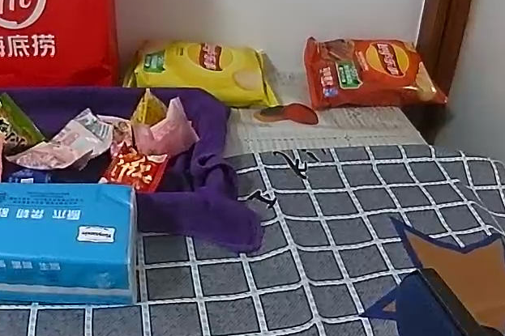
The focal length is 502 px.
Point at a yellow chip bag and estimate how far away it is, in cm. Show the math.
Position in the image: (199, 69)
Endpoints: (136, 55), (271, 83)
Apparent size = sqrt((271 - 136)^2 + (83 - 55)^2) = 138 px
Actual size ≈ 17.4 cm
Distance = focal length * actual size / apparent size = 502 * 17.4 / 138 = 63.3 cm
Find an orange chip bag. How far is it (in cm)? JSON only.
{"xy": [370, 72], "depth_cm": 63.6}
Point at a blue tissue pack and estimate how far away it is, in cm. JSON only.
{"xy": [37, 239], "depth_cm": 33.9}
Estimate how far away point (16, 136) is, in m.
0.495
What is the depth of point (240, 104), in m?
0.614
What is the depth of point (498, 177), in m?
0.512
